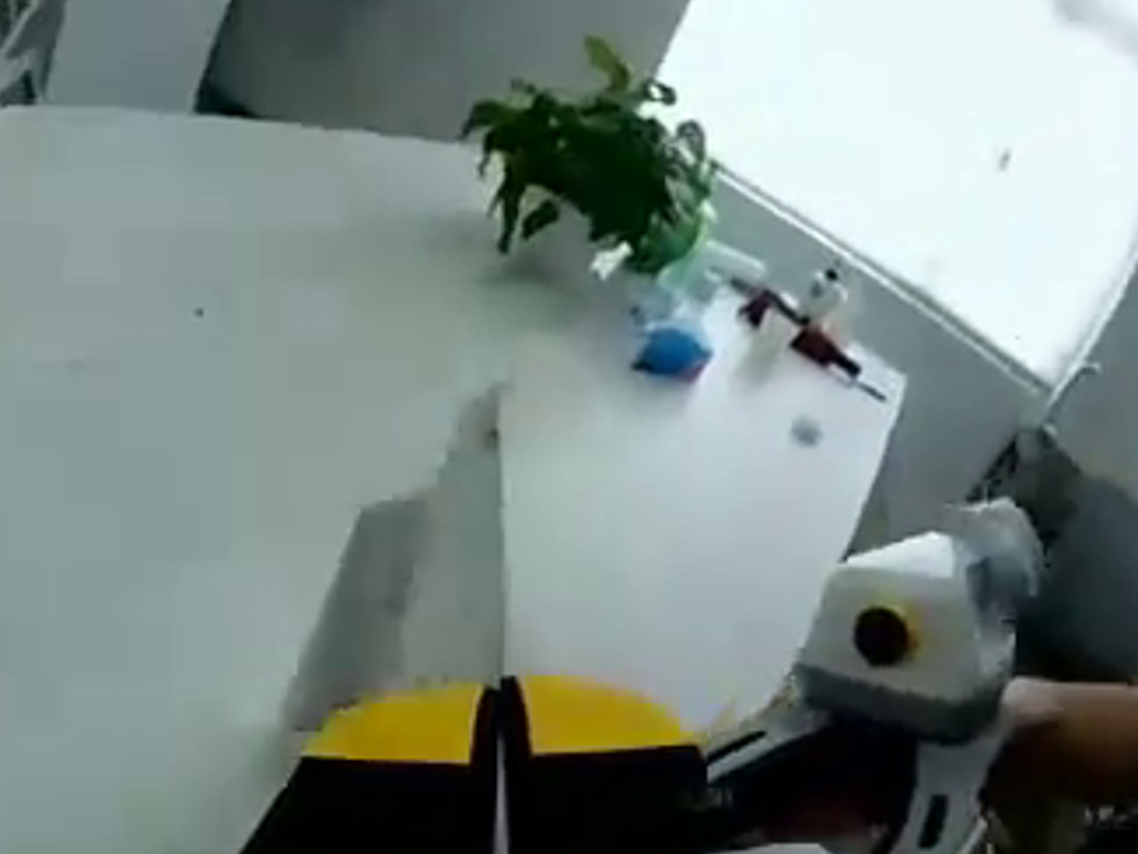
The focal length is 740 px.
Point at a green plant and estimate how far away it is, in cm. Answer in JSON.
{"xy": [600, 155], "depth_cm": 101.2}
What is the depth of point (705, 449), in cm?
85.5
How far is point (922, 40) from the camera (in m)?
1.924
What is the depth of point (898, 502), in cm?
211.8
